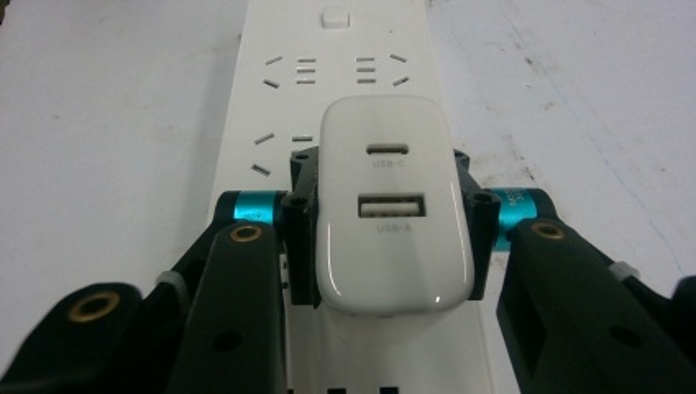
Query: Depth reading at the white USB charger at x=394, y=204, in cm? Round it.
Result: Around 9 centimeters
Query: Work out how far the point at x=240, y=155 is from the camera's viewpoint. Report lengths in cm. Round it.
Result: Around 13 centimeters
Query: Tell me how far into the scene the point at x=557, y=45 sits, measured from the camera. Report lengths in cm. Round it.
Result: Around 20 centimeters
